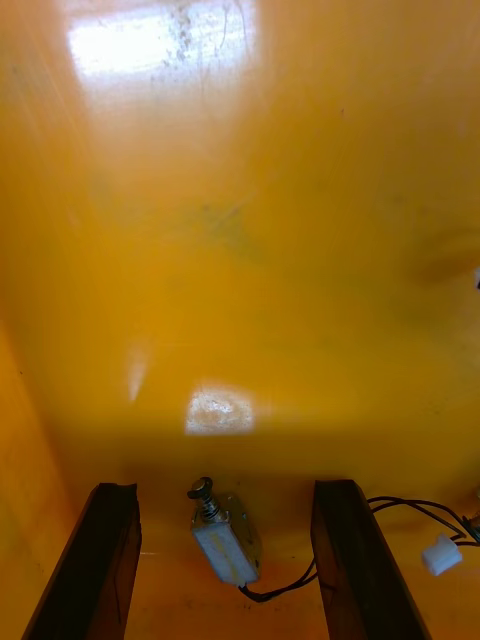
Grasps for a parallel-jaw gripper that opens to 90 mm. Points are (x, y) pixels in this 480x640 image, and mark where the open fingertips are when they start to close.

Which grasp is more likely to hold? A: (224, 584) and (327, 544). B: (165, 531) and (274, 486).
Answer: B

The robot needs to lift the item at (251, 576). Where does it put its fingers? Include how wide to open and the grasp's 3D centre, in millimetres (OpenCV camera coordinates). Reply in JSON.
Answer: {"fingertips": [[172, 529], [285, 506]], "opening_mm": 33, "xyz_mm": [-1, 55, 104]}

